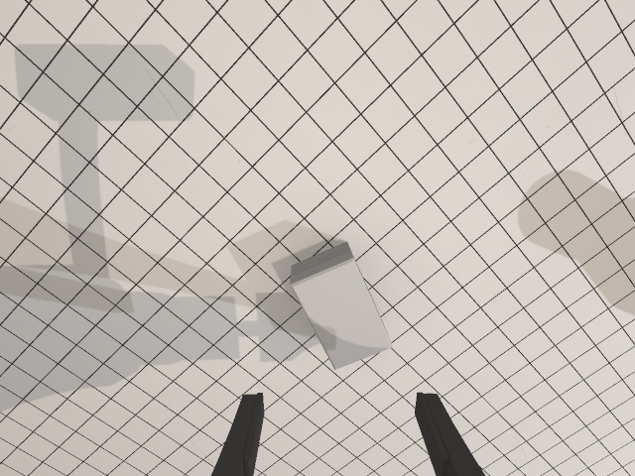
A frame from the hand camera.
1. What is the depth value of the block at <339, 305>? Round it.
16 cm.
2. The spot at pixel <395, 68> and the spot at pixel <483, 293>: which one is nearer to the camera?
The spot at pixel <395, 68>.
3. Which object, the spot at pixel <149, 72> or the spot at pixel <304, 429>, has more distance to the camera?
The spot at pixel <304, 429>.
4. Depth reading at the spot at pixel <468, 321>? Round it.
19 cm.
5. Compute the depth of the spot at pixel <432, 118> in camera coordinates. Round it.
16 cm.
